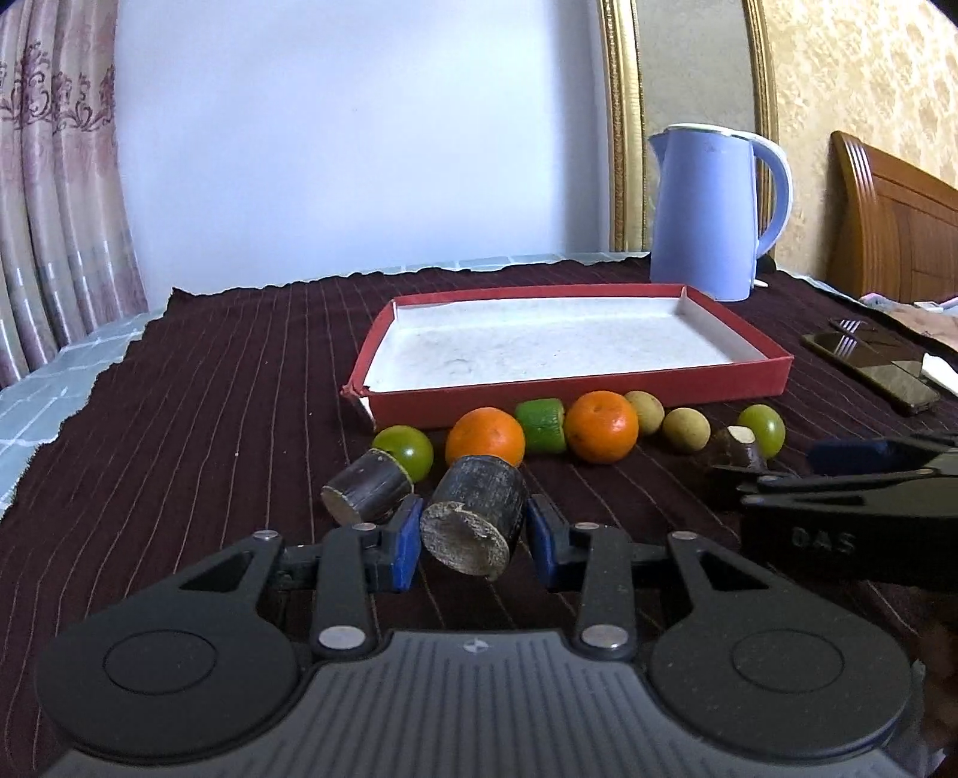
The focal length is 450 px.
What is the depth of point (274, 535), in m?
0.092
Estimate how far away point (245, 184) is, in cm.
86.3
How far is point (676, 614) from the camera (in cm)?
7.2
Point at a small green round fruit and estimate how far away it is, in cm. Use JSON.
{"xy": [410, 452], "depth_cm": 23.0}
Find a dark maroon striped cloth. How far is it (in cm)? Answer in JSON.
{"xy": [198, 382], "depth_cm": 37.2}
